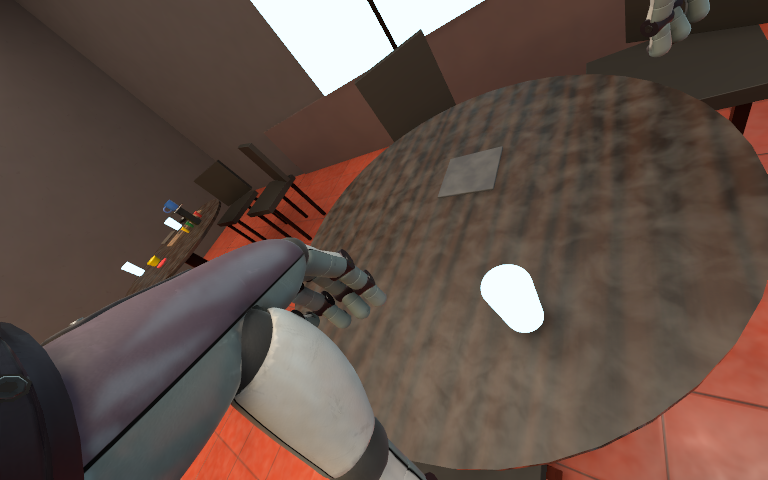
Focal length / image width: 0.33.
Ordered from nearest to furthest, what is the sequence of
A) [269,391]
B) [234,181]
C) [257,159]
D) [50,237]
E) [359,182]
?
1. [269,391]
2. [359,182]
3. [257,159]
4. [234,181]
5. [50,237]

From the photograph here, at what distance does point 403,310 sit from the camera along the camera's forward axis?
1.870ft

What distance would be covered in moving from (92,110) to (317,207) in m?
3.245

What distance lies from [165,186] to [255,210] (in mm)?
2479

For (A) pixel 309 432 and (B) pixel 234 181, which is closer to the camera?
(A) pixel 309 432

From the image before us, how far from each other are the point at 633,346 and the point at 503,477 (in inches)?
15.72

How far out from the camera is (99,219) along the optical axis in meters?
3.402

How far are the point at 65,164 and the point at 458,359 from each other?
480.2cm

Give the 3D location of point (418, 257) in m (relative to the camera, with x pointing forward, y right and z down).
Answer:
(0.632, 0.078, 0.040)

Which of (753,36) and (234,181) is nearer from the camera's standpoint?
(753,36)

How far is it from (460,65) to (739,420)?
2130 mm

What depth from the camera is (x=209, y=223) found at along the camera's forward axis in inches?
76.44

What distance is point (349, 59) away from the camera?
7.195 feet

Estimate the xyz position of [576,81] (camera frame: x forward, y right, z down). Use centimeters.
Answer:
(67.1, 46.3, -38.1)

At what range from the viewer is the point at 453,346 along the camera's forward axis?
46.9 centimetres

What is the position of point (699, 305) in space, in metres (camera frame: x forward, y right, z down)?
(0.330, 0.373, 0.077)

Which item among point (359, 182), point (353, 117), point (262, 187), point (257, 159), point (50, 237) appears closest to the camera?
point (359, 182)

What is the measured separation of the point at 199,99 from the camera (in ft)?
10.803

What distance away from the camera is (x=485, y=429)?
0.378m

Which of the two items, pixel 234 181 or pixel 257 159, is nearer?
pixel 257 159

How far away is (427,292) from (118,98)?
499.3 cm

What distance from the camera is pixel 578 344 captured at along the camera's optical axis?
374mm

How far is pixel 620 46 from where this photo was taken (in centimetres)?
158.1
